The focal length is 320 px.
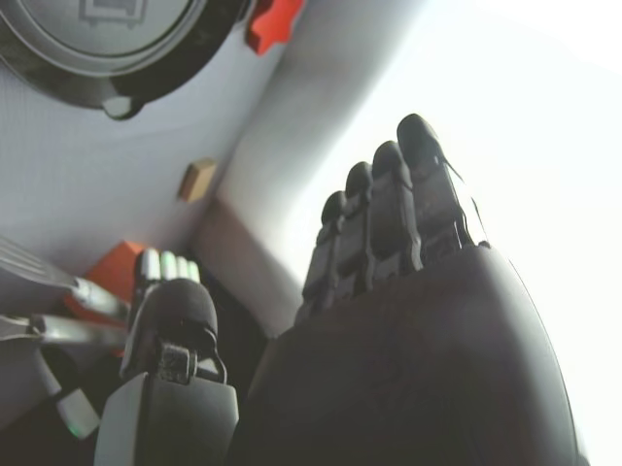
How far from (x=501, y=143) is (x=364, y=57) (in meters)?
0.170

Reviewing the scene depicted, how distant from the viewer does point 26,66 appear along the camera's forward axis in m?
0.154

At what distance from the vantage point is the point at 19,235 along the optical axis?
0.252m

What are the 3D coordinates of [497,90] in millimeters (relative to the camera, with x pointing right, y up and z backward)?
(164, 157, -318)

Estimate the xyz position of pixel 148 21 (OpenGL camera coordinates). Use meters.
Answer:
(-0.115, 0.141, -0.196)

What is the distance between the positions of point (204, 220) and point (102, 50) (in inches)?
13.60

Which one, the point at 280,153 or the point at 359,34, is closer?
the point at 359,34

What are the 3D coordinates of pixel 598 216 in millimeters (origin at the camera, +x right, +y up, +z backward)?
(286, 34, -342)

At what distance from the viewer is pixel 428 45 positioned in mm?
315

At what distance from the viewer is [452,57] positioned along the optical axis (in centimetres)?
31.5

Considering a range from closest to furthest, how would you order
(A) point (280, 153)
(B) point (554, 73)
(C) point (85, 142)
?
(C) point (85, 142)
(B) point (554, 73)
(A) point (280, 153)

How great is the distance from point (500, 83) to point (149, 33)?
30.5cm

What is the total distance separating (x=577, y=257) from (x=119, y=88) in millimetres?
467

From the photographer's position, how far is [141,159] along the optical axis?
0.299m

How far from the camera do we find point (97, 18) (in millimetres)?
172

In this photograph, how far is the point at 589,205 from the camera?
33.9 centimetres

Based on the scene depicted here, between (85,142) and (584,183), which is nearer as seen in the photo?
(85,142)

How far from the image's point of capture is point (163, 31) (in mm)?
209

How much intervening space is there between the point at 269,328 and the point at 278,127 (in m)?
0.364

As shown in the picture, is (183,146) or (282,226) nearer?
(183,146)

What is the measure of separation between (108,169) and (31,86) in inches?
5.05

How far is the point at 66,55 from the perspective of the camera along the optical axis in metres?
0.171

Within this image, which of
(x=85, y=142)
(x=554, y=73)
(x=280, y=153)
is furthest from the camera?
(x=280, y=153)
